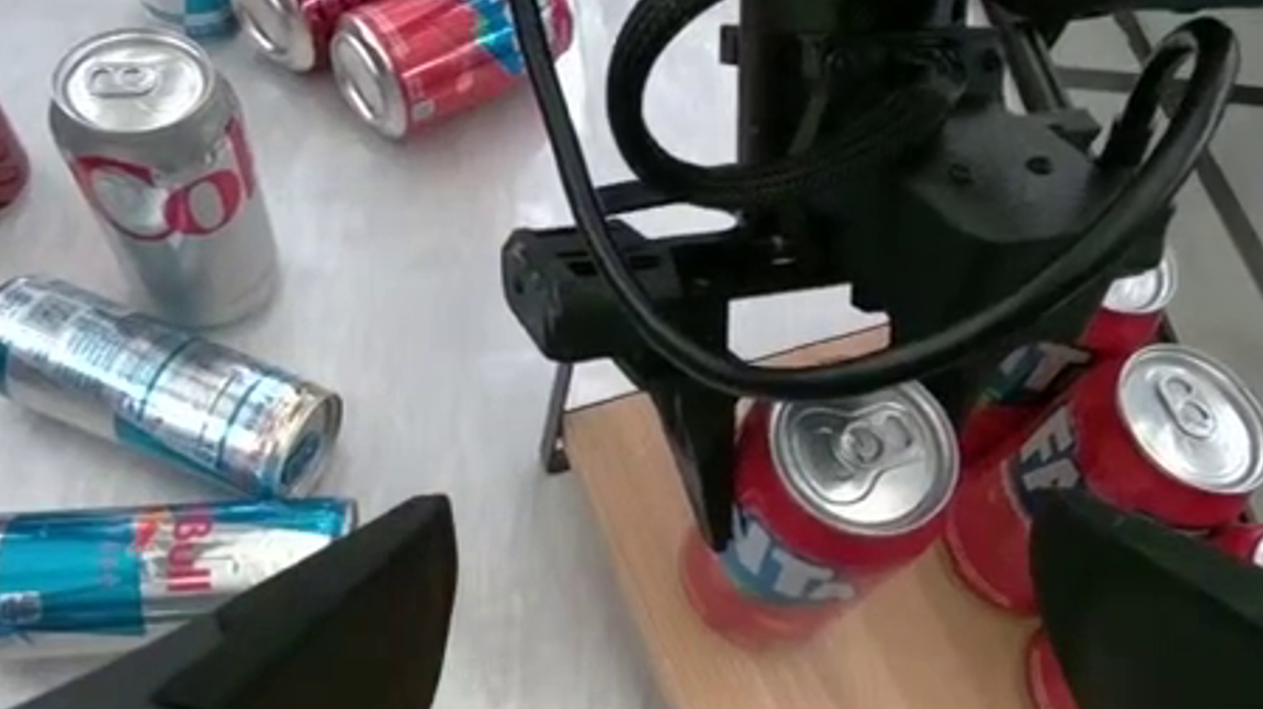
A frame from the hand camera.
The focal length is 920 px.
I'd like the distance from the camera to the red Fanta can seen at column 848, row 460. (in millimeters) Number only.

256

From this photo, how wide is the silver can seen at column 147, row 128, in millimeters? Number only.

67

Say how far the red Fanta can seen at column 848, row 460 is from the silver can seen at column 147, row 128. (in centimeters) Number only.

27

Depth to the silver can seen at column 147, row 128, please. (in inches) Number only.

13

